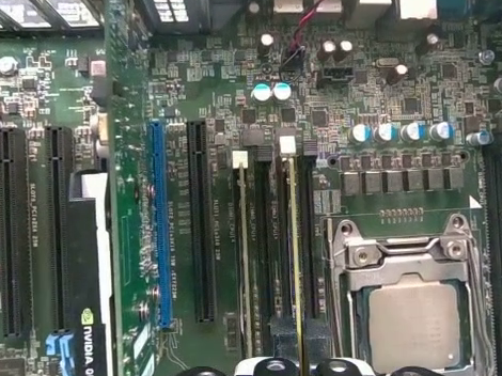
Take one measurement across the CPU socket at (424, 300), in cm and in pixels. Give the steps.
True span: about 7.3 cm
Opposite edges: (331, 306), (478, 298)
Span in the image = sqrt((478 - 331)^2 + (306 - 298)^2) = 147 px
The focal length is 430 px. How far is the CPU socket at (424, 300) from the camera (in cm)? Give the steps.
Distance = focal length * true span / span in the image = 430 * 7.3 / 147 = 21.4 cm
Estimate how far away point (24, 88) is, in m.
0.190
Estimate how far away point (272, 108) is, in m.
0.201
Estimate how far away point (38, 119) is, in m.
0.191
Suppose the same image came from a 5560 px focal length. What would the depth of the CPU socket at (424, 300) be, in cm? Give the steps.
Distance = focal length * true span / span in the image = 5560 * 7.3 / 147 = 276.1 cm
